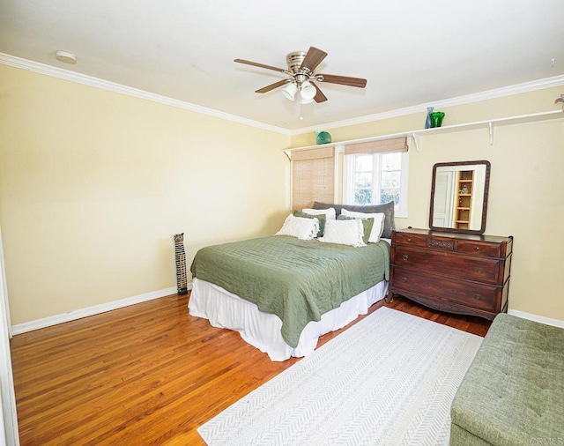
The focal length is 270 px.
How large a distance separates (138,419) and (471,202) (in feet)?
12.0

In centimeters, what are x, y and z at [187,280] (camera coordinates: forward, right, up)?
(370, -128, -78)

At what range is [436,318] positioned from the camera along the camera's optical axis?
9.57 feet

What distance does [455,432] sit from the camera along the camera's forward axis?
3.75ft

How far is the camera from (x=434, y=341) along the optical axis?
8.05ft

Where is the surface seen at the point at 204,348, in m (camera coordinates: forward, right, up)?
(2.37, -0.67, -1.08)

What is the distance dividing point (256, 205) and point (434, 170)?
2.61 meters

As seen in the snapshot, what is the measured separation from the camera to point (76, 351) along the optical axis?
232 cm

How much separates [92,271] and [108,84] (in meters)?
1.98

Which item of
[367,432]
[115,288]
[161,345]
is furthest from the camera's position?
[115,288]

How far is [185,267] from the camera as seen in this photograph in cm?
359

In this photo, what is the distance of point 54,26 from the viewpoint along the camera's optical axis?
6.24ft

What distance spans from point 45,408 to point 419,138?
4.31 metres

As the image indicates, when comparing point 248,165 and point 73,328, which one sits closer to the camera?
point 73,328

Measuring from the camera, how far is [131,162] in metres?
3.14

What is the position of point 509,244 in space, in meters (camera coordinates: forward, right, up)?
(2.75, 2.29, -0.22)

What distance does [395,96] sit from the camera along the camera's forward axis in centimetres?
318

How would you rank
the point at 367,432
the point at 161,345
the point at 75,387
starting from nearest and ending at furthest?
1. the point at 367,432
2. the point at 75,387
3. the point at 161,345

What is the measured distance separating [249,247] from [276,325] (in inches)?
42.1

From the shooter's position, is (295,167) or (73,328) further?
(295,167)

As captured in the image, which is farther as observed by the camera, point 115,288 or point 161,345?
point 115,288

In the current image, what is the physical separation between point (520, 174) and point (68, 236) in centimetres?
469

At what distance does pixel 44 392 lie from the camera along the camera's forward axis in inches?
73.1
